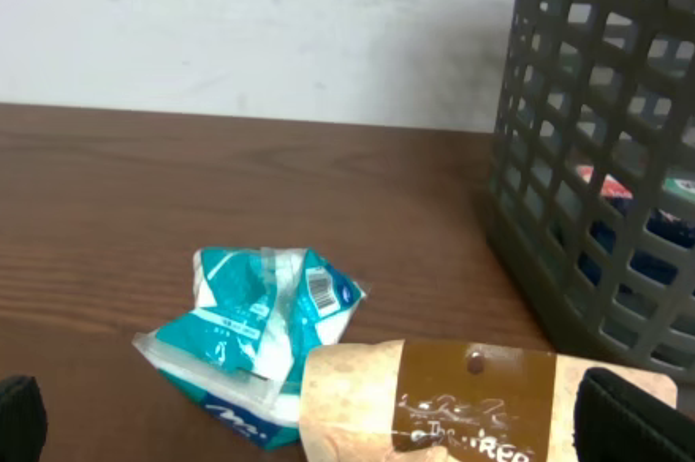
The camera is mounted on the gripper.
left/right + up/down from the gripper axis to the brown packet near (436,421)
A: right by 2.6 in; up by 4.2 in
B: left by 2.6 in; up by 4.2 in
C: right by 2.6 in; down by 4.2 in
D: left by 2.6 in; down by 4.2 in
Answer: C: right by 2.6 in; down by 4.2 in
